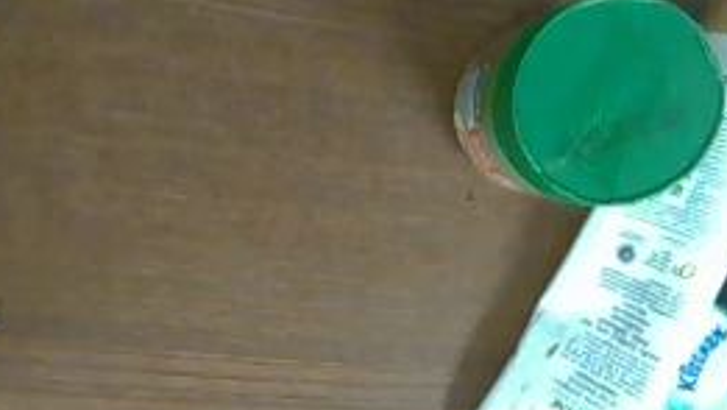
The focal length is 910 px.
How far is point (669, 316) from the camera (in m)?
0.31
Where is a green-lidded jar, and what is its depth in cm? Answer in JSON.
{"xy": [586, 110], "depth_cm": 27.8}
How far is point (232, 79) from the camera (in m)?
0.36
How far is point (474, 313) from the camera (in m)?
0.37
